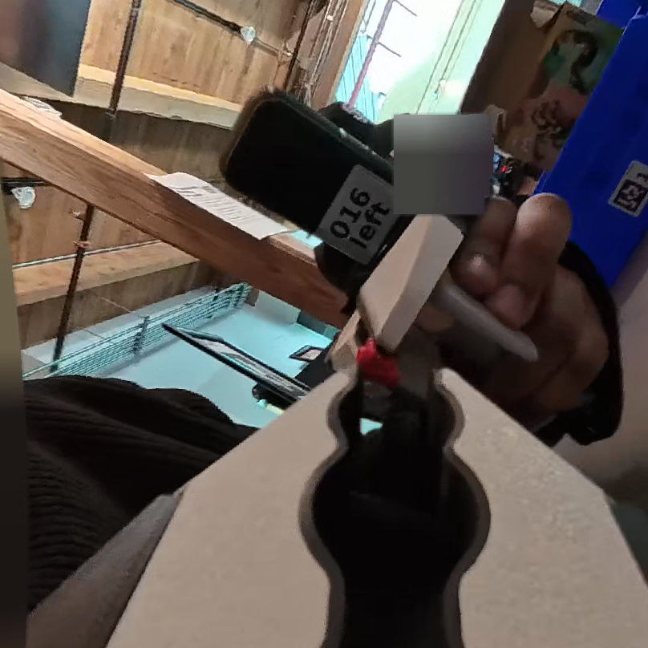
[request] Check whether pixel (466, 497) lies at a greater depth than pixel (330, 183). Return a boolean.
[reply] False
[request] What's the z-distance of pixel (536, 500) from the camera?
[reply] Approximately 8.8 centimetres.
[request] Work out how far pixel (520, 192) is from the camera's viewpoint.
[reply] Looks like 103.3 centimetres.
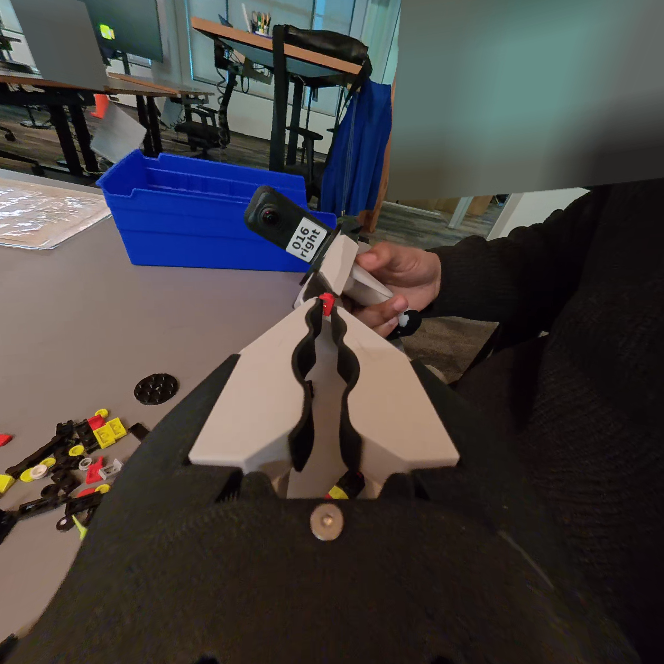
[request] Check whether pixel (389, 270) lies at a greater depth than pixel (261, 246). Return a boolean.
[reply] False
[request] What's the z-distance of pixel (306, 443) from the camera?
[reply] Approximately 7.1 centimetres.
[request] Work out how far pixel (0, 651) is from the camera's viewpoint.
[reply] Looks like 12.1 centimetres.
